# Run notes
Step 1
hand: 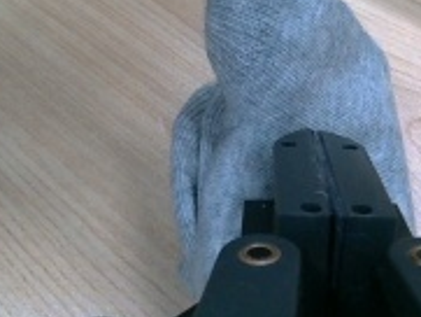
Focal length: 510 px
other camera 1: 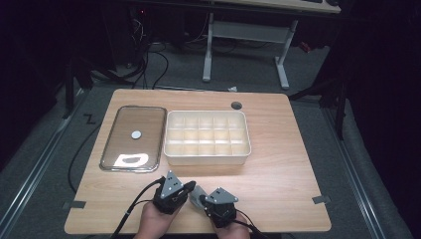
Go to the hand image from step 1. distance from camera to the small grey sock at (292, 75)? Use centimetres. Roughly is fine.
9 centimeters

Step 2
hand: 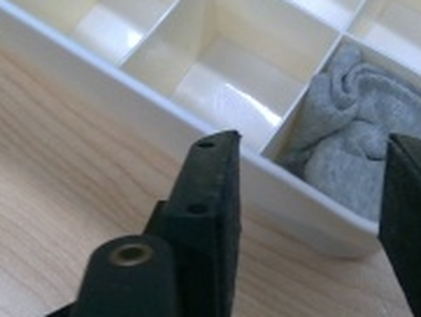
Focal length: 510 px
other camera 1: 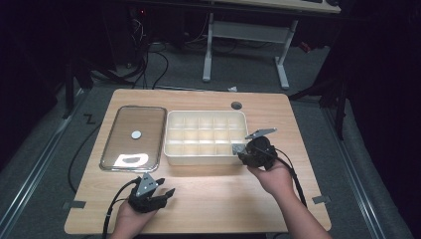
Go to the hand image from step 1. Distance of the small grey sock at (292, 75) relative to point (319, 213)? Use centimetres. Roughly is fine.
3 centimeters

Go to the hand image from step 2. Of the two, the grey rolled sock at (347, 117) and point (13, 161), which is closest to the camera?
the grey rolled sock at (347, 117)

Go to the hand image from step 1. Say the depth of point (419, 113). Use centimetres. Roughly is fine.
14 centimeters

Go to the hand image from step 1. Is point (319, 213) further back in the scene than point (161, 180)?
no

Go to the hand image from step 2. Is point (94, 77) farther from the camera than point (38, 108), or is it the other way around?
point (38, 108)

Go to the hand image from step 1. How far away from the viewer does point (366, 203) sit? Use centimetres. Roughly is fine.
7 centimeters

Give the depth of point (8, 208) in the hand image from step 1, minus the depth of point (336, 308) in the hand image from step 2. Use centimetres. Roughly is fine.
-5 centimeters

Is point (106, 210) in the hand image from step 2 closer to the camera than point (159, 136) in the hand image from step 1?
no

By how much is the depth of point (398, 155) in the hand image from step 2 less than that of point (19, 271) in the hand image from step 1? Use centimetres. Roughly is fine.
4 centimeters

